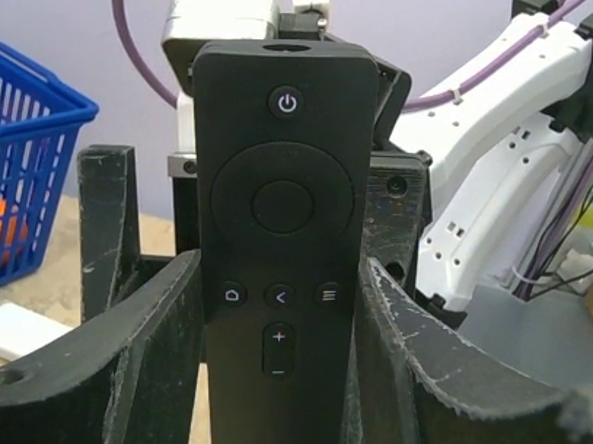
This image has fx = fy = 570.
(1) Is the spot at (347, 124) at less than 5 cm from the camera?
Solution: no
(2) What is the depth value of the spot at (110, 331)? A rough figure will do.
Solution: 10 cm
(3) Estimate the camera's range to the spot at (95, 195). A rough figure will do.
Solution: 22 cm
